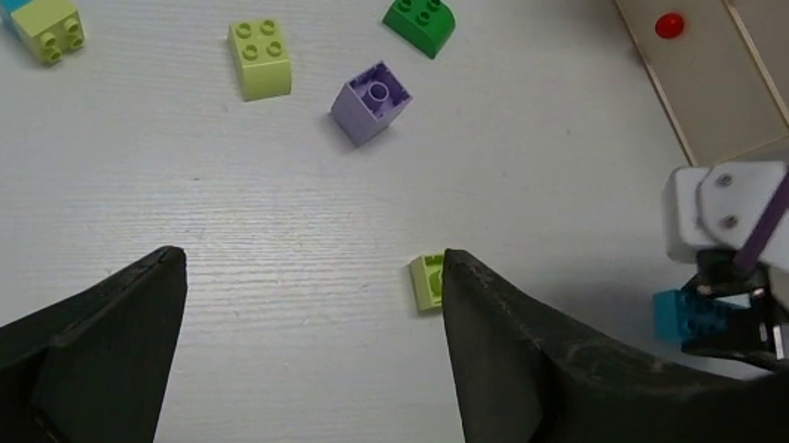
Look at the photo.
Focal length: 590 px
The purple lego seen at (370, 100) is where the blue-and-yellow-green brick seen at (34, 8) has to end up. Which way does it move, left or right?
right
Is the purple lego seen at (370, 100) narrow enough to fit between gripper fingers that open to 6.3 centimeters? (Y/N)
Y
Ignoring left and right, is the purple lego seen at (370, 100) up or down from the blue-and-yellow-green brick seen at (34, 8) in the picture?
down
